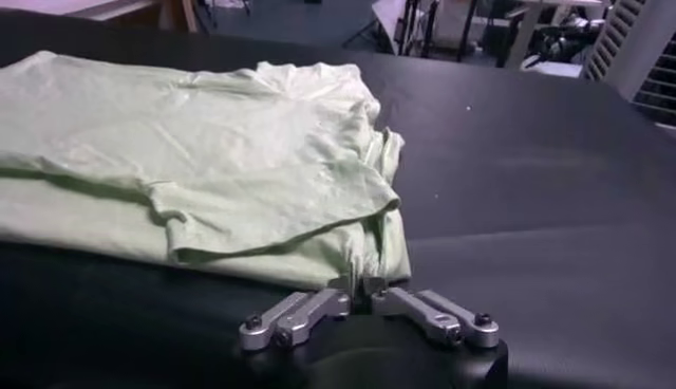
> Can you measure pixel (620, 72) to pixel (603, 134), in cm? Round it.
74 centimeters
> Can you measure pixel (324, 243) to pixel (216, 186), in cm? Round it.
12 centimeters
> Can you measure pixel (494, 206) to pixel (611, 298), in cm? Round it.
11 centimeters
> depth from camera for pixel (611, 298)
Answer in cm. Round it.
26 centimeters
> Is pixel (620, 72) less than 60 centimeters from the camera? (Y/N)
N
